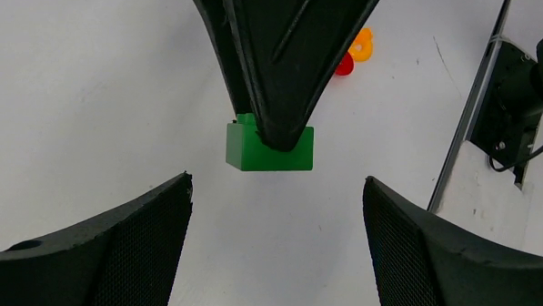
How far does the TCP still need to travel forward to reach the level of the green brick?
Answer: Looks like 0.006 meters.
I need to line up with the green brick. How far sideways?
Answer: From here, 0.011 meters left.
